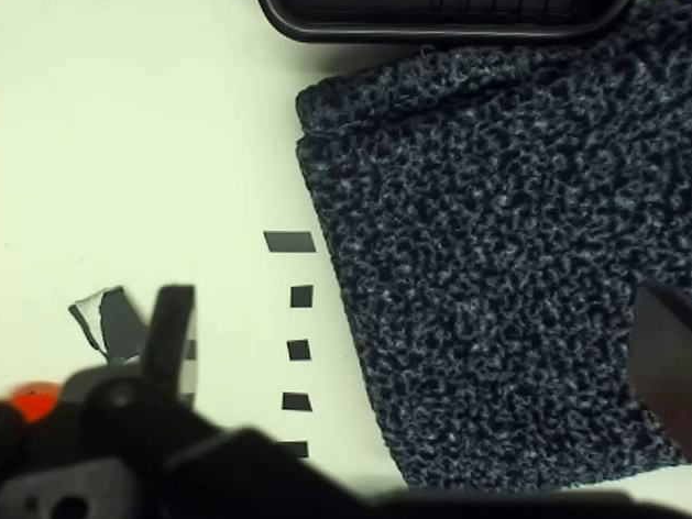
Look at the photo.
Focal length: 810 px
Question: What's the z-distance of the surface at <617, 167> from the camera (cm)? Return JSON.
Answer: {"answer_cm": 55.3}

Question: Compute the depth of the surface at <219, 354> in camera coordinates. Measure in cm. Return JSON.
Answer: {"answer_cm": 68.3}

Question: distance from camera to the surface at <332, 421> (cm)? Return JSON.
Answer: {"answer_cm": 71.7}

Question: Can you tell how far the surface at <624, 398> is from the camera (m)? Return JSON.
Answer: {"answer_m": 0.630}

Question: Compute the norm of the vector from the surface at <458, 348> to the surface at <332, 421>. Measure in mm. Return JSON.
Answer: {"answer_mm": 165}

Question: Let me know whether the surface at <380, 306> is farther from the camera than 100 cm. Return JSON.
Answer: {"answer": false}

